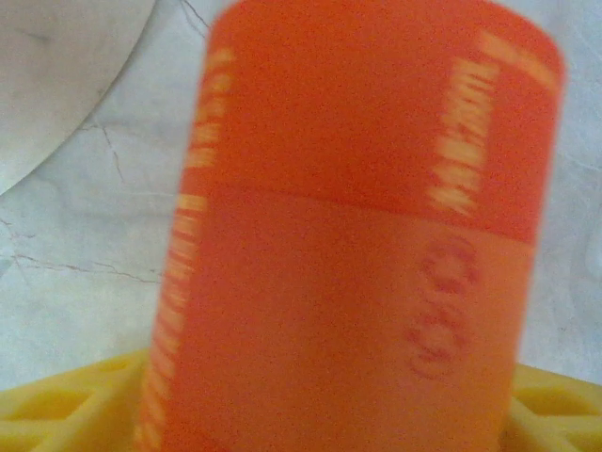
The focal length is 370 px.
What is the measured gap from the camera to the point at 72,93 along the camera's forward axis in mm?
97

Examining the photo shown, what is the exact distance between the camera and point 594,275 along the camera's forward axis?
99mm

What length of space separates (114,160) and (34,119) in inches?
0.93

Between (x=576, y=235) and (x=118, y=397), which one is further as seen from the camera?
(x=576, y=235)

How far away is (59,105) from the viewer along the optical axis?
97 mm

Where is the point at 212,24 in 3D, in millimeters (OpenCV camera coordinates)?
(-23, -56, 101)

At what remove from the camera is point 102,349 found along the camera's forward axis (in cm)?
9.4

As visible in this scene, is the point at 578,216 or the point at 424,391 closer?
the point at 424,391

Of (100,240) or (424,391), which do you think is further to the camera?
(100,240)

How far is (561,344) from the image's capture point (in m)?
0.097

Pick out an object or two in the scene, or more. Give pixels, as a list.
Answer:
- orange-labelled bottle [357, 236]

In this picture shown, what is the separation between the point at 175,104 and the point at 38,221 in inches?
1.87

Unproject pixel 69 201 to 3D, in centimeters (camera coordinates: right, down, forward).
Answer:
(-6.0, -0.7, 9.6)

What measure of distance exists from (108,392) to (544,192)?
114 mm

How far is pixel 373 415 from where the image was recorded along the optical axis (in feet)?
0.181

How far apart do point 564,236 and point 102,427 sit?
117 millimetres

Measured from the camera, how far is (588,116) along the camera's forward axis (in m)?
0.102

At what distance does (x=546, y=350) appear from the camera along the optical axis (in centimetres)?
9.7
